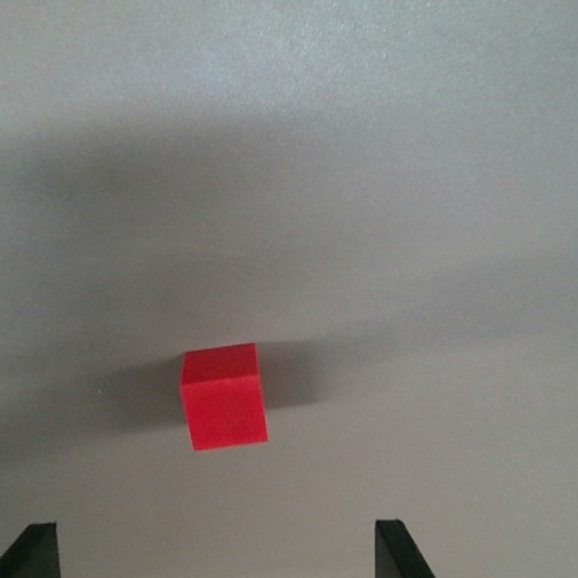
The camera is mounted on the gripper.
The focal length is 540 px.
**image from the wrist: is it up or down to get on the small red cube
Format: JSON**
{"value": "up"}

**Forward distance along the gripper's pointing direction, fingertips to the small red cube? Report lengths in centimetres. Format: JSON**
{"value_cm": 7.6}

